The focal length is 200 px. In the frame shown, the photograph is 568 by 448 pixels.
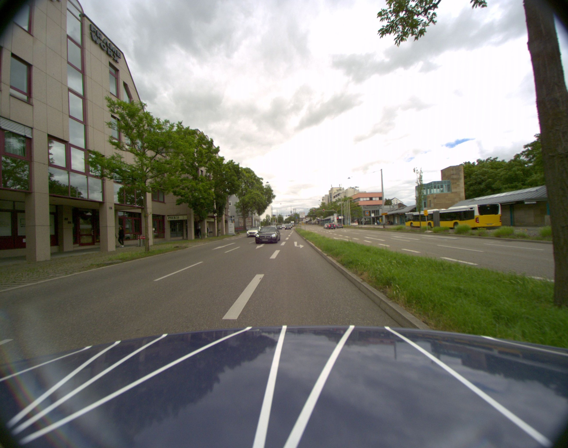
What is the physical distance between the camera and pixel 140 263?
9792 mm

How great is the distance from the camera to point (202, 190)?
19367 millimetres

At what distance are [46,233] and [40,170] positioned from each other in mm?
3290

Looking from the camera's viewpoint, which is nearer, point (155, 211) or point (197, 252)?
point (197, 252)

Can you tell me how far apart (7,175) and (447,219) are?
4102cm

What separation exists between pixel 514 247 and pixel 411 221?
2936 centimetres

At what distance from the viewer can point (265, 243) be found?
1818 cm

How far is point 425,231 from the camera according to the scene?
23584 millimetres

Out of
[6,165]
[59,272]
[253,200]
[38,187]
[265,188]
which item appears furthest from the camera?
[265,188]

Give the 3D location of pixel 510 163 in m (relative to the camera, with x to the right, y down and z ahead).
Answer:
(51.06, -14.31, 45.27)

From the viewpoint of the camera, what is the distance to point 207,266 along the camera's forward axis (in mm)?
8372

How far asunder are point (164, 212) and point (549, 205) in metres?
29.0

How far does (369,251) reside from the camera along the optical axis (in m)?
8.64

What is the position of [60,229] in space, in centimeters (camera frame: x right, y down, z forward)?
(-1567, 23, 1392)

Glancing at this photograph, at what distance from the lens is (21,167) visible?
9.71 meters

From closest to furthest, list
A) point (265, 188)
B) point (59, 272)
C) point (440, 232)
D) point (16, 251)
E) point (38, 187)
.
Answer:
point (59, 272) → point (38, 187) → point (16, 251) → point (440, 232) → point (265, 188)

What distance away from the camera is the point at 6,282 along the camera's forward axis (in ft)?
21.5

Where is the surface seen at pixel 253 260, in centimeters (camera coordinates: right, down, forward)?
(-150, 166, 953)

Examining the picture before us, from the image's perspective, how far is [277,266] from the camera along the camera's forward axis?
8030 mm

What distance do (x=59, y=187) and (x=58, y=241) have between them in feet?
17.1

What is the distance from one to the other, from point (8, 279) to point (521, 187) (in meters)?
69.3

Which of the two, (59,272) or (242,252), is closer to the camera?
(59,272)
